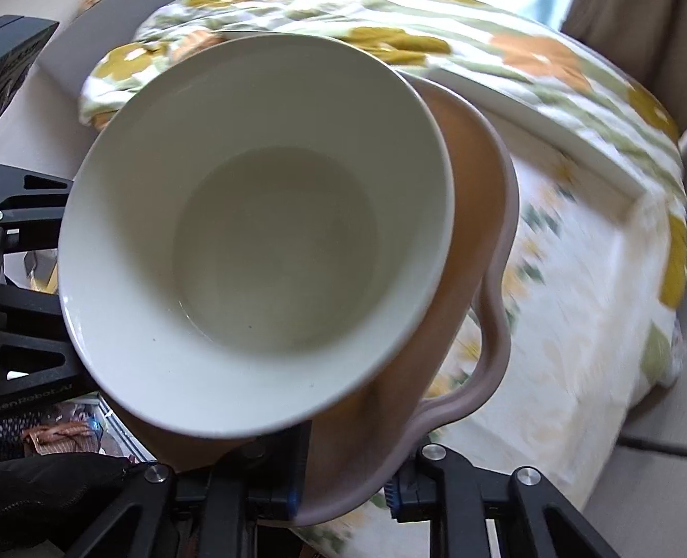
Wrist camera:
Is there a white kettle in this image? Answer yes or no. no
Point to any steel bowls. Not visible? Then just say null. null
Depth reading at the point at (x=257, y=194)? 12.0 cm
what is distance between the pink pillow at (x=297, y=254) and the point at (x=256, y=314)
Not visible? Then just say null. null
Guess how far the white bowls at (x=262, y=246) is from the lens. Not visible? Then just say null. 11.9 cm
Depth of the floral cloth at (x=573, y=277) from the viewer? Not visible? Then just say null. 21.1 cm
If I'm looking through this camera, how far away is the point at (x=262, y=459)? 7.1 cm
